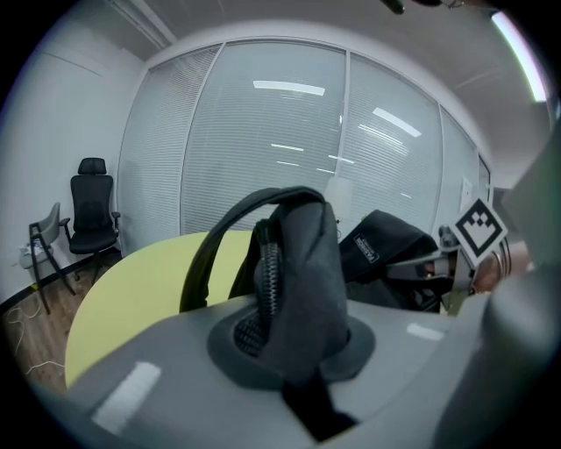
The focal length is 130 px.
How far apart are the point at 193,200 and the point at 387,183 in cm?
143.4

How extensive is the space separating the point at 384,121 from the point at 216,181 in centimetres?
133.8

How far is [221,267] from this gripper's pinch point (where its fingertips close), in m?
0.40

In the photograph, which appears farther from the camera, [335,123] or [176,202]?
[176,202]

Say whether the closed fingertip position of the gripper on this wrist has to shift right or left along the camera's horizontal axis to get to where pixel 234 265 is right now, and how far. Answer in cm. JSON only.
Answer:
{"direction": "left", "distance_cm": 18.0}

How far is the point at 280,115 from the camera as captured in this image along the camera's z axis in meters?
0.74

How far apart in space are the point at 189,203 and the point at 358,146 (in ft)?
4.19

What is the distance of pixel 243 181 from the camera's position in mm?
836

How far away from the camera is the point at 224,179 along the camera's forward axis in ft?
2.74

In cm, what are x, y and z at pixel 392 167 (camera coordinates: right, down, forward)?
(82.0, -42.4, 77.4)

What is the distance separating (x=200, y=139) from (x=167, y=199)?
537 millimetres

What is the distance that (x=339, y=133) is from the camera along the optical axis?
746mm

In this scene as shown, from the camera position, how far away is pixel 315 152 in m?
0.79

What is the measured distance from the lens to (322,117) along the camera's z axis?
73.0cm

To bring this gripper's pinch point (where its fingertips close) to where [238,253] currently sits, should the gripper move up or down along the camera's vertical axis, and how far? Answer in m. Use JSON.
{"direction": "down", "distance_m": 0.070}

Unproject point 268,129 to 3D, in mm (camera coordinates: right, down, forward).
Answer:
(-89, -631, 761)

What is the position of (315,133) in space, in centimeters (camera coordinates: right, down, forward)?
(21.7, -60.1, 75.8)

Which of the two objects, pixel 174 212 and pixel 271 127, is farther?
pixel 174 212

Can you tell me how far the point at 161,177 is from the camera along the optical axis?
831 mm

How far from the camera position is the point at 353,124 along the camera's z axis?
2.382 feet

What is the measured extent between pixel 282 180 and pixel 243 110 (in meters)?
0.58

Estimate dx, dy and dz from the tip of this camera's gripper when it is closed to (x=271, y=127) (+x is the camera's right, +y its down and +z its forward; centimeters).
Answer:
(-8.0, -69.7, 64.8)

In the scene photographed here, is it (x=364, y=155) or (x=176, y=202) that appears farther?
(x=176, y=202)

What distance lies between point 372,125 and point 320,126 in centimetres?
41.4

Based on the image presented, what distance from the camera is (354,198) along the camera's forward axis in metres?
0.83
